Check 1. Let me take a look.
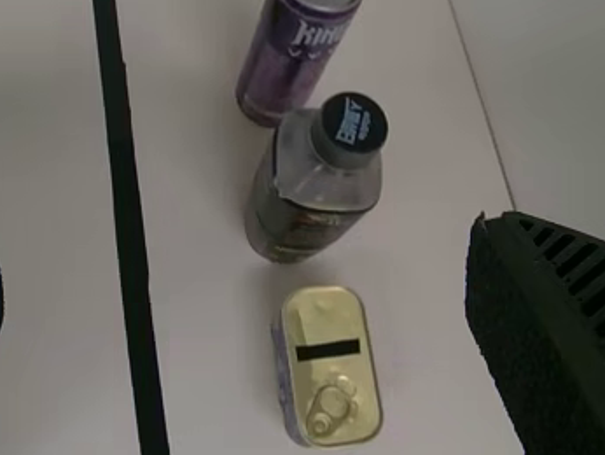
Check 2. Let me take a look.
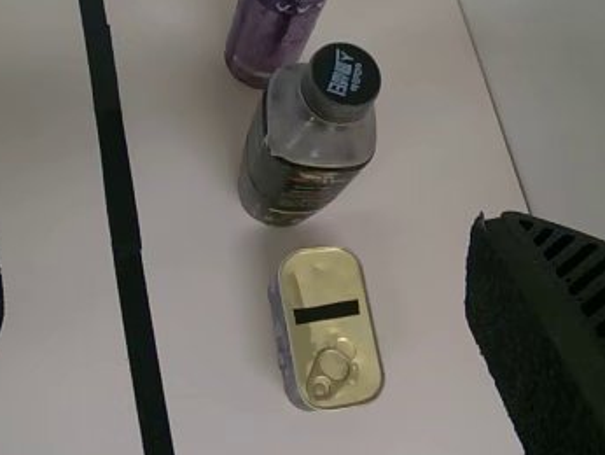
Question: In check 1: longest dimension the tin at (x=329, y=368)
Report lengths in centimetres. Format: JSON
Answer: {"answer_cm": 9.8}

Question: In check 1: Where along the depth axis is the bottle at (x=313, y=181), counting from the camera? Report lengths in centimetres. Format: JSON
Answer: {"answer_cm": 39.1}

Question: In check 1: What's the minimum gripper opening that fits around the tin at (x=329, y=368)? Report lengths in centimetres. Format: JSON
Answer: {"answer_cm": 6.2}

